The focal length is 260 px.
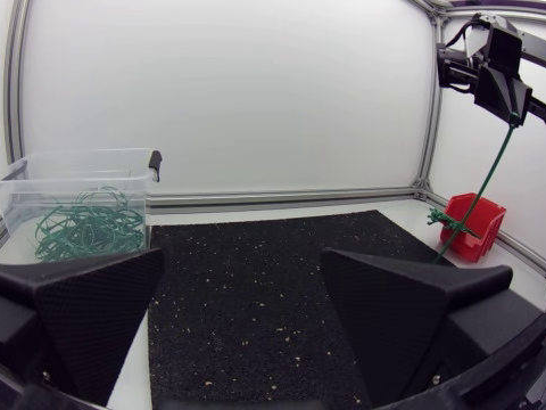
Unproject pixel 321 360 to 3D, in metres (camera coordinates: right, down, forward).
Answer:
(0.062, 0.183, 0.263)

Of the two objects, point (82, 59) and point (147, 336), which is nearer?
point (147, 336)

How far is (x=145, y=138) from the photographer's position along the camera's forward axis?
0.529 m

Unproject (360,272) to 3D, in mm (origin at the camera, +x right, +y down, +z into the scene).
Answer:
(28, 22, 78)

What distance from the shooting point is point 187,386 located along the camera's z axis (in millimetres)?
206

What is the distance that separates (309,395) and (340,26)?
2.623 feet

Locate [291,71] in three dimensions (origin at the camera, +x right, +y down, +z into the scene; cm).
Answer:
(5.5, -33.7, 59.2)

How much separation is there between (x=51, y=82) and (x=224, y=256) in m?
0.557

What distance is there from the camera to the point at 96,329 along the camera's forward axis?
5.5cm

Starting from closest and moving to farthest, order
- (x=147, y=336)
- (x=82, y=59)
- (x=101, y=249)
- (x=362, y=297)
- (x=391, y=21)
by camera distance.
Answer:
1. (x=362, y=297)
2. (x=147, y=336)
3. (x=101, y=249)
4. (x=82, y=59)
5. (x=391, y=21)

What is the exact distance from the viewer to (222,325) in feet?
0.974

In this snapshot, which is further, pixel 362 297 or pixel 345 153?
pixel 345 153

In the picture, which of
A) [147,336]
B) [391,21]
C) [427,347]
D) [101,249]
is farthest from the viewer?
[391,21]

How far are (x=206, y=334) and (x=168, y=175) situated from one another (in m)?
0.422

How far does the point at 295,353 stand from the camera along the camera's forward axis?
27.0 centimetres

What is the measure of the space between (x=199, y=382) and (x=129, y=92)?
56.1cm

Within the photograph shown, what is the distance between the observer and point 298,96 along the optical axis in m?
0.628

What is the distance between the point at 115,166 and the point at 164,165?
169 mm

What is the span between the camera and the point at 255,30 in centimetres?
51.4

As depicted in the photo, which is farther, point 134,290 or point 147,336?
point 147,336

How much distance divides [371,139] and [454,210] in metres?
0.350

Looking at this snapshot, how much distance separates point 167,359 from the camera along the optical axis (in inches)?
9.12

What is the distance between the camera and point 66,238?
0.917 feet
